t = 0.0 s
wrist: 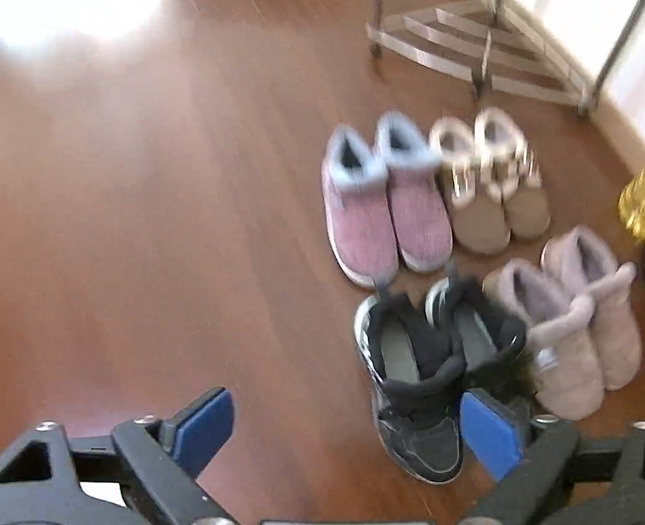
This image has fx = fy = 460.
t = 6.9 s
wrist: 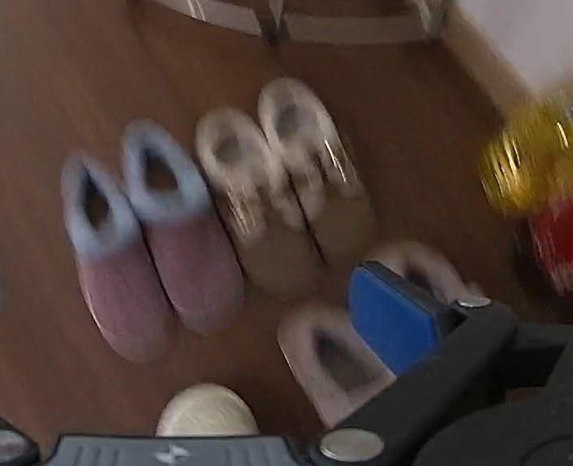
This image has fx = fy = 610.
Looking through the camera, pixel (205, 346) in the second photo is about 80.3 cm away.
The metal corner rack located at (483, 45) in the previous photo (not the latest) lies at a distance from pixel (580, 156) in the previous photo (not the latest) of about 37.5 cm.
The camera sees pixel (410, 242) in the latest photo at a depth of 86.9 cm.
